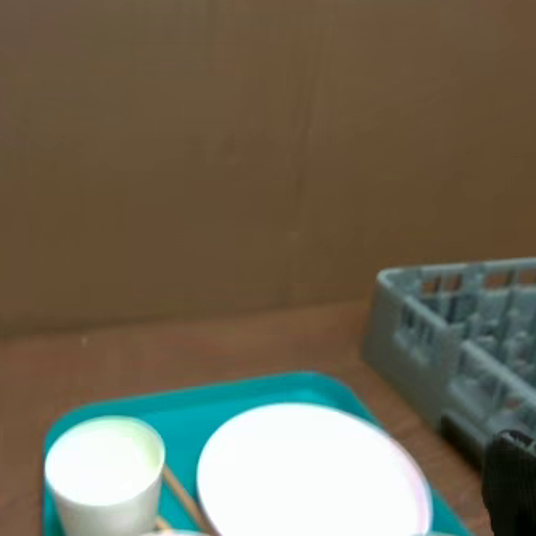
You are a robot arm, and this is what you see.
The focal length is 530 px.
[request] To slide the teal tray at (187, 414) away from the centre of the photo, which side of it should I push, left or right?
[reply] right
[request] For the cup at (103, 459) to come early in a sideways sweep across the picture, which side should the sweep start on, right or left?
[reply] left
